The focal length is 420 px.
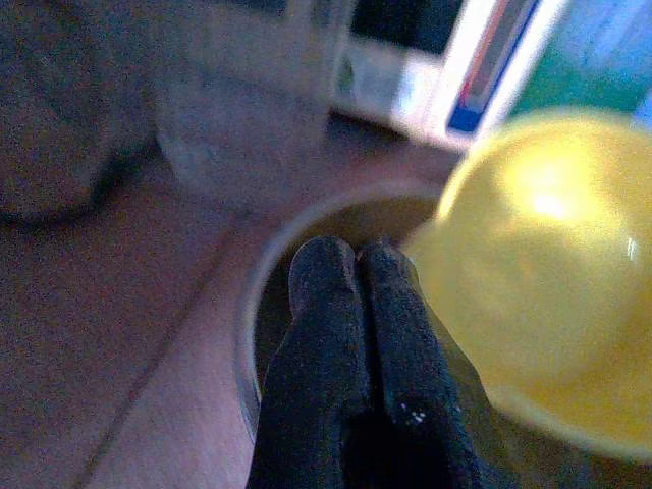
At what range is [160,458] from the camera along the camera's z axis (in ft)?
0.421

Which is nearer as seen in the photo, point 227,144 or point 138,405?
point 138,405

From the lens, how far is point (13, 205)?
16.6 centimetres

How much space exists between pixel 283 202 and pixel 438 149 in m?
0.113

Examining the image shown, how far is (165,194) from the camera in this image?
0.208 m

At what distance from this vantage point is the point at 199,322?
163 mm

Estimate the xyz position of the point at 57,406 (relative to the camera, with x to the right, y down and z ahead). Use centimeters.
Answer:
(-8.9, 5.4, 13.4)

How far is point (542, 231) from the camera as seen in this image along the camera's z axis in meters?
0.163

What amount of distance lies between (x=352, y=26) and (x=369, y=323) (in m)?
0.197

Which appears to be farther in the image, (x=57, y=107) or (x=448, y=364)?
(x=57, y=107)

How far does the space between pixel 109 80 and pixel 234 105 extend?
6.5cm

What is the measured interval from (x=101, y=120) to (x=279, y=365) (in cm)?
15.0

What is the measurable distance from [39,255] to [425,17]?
8.36 inches

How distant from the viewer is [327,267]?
86mm

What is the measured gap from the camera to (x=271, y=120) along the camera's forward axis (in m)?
0.220

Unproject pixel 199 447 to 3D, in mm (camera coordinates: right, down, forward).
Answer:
(-42, 67, 132)

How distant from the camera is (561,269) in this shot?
0.159m

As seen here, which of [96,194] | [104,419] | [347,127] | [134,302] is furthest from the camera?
[347,127]

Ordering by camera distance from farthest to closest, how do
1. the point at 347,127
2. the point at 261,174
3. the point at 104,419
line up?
the point at 347,127, the point at 261,174, the point at 104,419

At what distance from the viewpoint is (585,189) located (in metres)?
0.161

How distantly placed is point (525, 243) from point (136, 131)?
0.177m

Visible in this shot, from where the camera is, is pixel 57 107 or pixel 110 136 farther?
pixel 110 136

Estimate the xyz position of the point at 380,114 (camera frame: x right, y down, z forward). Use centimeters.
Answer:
(3.1, -7.9, 25.2)
